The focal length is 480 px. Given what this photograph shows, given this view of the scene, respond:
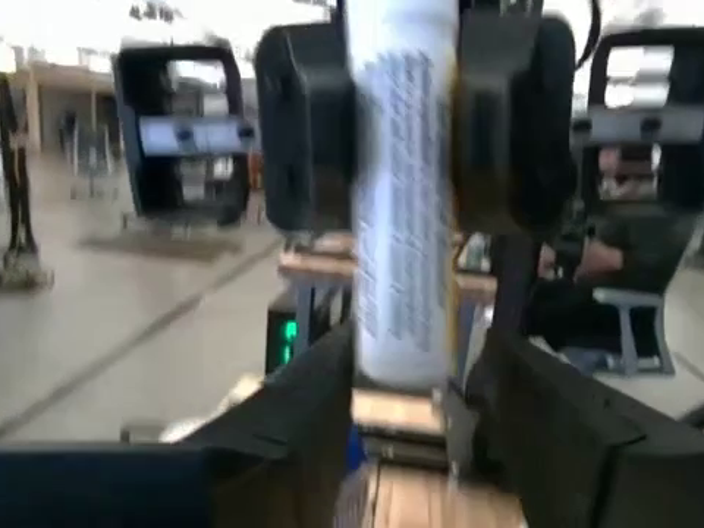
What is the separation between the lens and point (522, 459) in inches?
3.26

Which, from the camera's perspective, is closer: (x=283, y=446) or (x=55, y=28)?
(x=283, y=446)

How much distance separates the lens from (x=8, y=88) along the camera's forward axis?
3.914 meters

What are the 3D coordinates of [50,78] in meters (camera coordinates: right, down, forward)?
(-3.140, -1.939, 5.162)

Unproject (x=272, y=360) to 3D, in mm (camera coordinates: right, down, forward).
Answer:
(-365, 445, 2224)

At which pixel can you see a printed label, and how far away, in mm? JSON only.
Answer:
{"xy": [404, 220], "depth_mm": 86}

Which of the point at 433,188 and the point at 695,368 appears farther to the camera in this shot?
the point at 695,368

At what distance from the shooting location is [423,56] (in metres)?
0.080

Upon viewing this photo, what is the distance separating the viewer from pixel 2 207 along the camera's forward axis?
4.161 metres

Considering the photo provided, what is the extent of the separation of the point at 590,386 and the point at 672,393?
3339 millimetres

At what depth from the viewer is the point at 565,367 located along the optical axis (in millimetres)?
82

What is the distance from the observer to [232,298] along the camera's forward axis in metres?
3.822

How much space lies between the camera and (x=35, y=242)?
14.555 ft

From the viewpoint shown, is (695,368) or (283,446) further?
(695,368)

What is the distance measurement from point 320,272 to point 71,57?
476.6cm

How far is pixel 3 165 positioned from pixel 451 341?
4.842 m

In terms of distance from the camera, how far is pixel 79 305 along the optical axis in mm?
3425

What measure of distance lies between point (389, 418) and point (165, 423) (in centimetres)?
176.5
